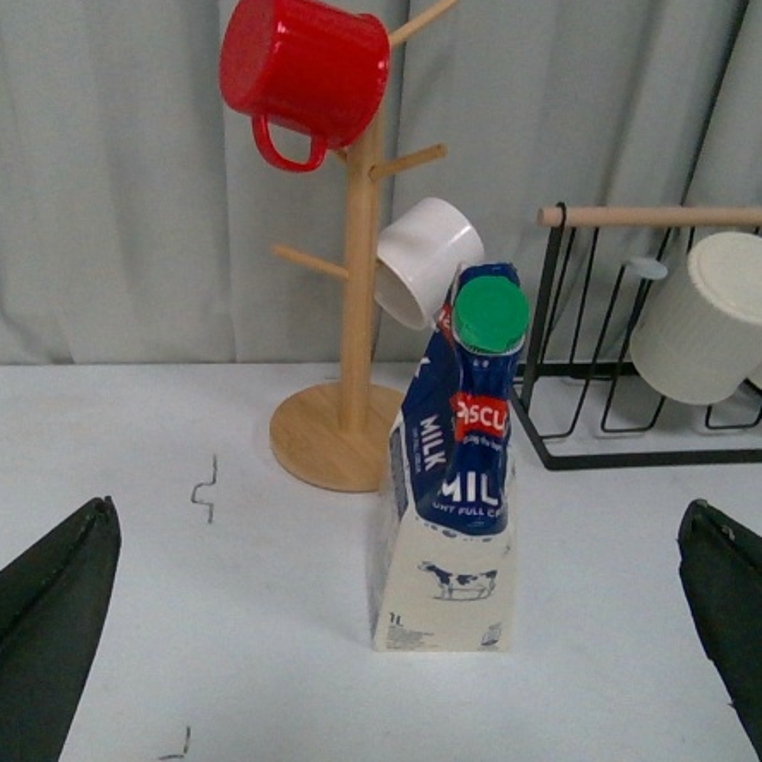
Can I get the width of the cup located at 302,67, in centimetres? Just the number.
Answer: 8.8
